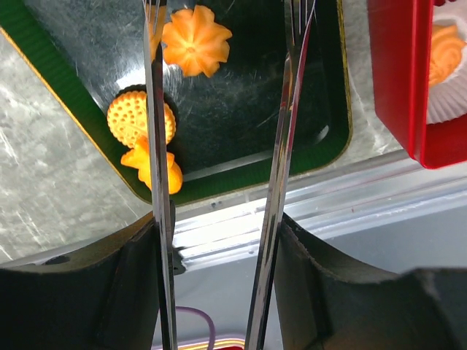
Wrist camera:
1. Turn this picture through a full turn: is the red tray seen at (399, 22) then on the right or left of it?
right
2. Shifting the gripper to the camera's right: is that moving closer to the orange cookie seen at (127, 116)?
no
